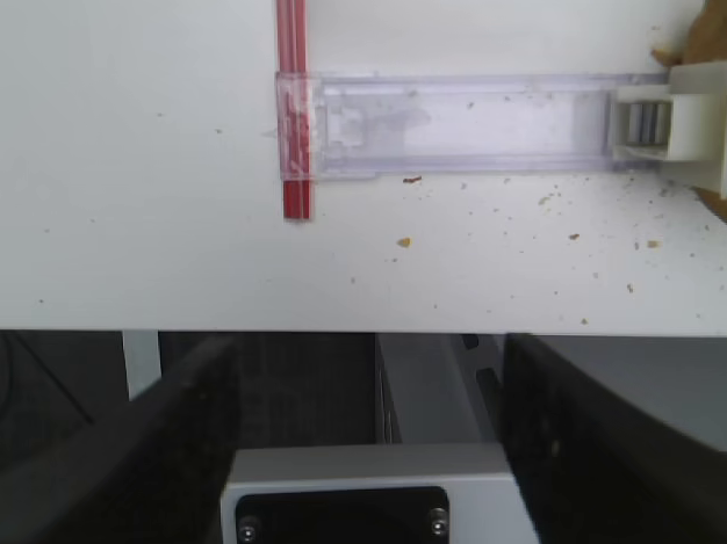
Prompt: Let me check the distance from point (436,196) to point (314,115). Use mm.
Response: Around 56 mm.

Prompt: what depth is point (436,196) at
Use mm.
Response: Its depth is about 219 mm.

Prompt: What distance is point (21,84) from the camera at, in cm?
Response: That's 20.9 cm.

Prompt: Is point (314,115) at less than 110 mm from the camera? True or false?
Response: False.

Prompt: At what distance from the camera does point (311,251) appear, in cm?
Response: It's about 22.6 cm away.

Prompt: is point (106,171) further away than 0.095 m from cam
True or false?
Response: True.

